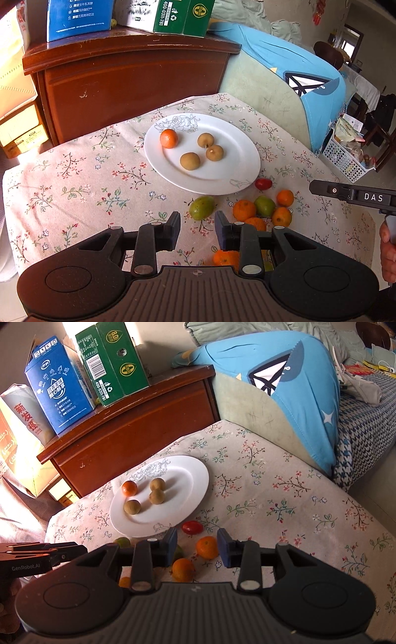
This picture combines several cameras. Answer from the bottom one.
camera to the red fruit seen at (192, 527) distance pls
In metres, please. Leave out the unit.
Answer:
0.251
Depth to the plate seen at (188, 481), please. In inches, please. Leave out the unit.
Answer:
13.4
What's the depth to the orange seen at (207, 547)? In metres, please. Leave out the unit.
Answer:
0.212
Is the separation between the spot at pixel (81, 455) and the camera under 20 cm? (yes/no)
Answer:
No
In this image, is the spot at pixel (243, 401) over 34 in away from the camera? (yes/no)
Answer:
No
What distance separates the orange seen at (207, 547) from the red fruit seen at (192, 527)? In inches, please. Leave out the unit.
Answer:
1.8
